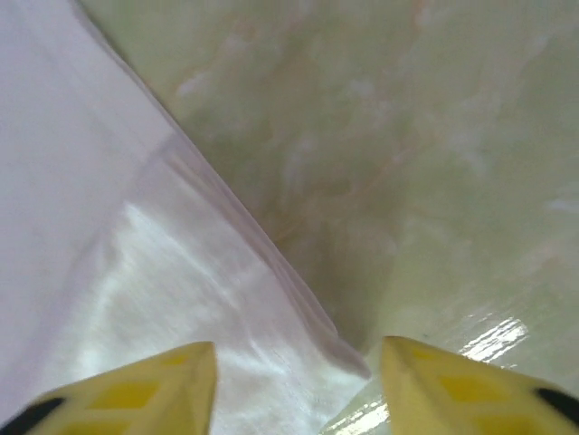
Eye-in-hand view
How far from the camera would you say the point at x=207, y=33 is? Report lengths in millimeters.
141 mm
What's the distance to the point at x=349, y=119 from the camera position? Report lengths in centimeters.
13.2 cm
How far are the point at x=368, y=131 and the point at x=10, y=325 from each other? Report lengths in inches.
7.3 in
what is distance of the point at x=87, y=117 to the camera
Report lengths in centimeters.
15.2 cm
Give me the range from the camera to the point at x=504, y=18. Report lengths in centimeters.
12.1 cm
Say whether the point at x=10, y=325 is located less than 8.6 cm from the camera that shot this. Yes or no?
no
